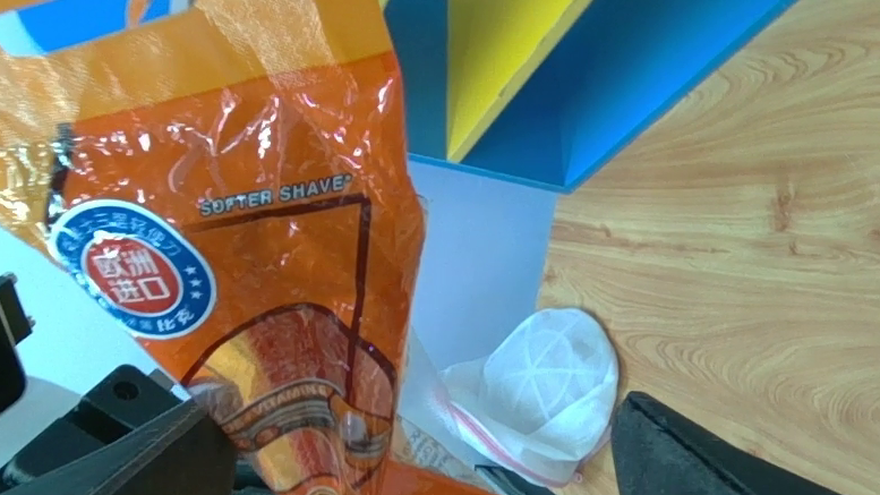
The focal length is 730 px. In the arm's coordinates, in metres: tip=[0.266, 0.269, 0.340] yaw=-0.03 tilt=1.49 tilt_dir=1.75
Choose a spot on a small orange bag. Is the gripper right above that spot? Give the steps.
Small orange bag: at (179, 150)
Spot straight below the gripper: right of the picture
Gap right in the picture ≈ 0.048 m (measured in the arm's xy plane; from this camera angle, the point appears left of the landing spot)
Gap up in the picture ≈ 0.012 m
Picture right, in the arm's axes = (cos(yaw), sin(yaw)) = (cos(-0.03), sin(-0.03)) = (1.000, -0.030)
Picture up, in the arm's axes = (-sin(yaw), cos(yaw)) = (0.030, 1.000)
Move = gap right × picture right + gap up × picture up = 0.048 × (1.000, -0.030) + 0.012 × (0.030, 1.000) = (0.048, 0.011) m
Goal = tip + move = (0.266, 0.269) + (0.048, 0.011) = (0.314, 0.280) m
Length of the move = √(0.048² + 0.011²) = 0.049 m
Lined up (within 0.02 m)? 0.049 ≥ 0.02, so no
